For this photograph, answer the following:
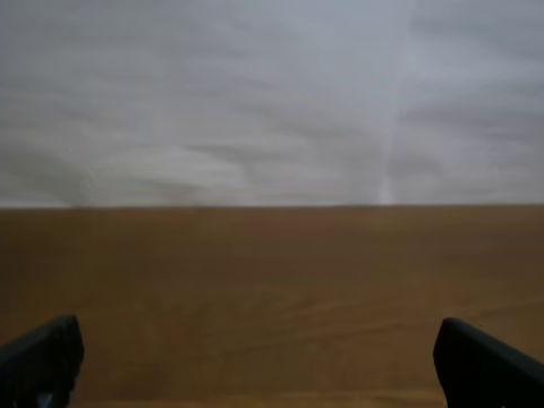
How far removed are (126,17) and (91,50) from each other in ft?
0.24

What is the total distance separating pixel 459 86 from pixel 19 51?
691 mm

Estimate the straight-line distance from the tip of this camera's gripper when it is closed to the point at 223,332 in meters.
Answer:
0.31

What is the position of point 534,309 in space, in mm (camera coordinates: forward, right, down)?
(431, 299, 121)

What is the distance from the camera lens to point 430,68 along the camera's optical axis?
0.59m

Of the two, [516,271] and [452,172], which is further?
[452,172]

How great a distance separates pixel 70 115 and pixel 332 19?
17.24 inches

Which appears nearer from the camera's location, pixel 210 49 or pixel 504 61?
pixel 210 49

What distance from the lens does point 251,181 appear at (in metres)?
0.65

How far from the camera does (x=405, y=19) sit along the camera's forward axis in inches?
22.01

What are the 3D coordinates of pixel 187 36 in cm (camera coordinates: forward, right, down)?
(54.6, -12.8, -25.2)

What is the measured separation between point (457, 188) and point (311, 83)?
1.094 ft

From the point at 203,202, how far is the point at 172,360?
351 mm

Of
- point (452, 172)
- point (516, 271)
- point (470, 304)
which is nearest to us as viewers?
point (470, 304)

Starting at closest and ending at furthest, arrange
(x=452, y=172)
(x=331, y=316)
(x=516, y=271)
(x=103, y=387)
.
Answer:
(x=103, y=387)
(x=331, y=316)
(x=516, y=271)
(x=452, y=172)

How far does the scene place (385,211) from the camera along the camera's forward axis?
67.2cm

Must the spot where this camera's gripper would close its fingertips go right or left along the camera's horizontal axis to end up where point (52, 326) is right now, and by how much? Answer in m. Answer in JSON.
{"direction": "left", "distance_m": 0.049}

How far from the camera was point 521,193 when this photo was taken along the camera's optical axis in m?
0.70

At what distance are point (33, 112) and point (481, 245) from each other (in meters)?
0.73

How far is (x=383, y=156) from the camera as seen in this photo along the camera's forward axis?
64.7cm

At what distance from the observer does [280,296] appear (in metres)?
0.44

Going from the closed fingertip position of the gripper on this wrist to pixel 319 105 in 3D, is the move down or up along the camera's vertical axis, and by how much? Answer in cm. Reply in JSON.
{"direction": "up", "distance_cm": 19.6}

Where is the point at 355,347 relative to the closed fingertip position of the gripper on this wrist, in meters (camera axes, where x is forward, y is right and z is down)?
(0.272, 0.087, 0.106)

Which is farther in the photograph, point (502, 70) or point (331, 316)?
point (502, 70)

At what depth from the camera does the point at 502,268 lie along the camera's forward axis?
511mm

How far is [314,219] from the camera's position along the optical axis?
0.63 meters

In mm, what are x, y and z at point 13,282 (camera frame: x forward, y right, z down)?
(447, -329, 100)
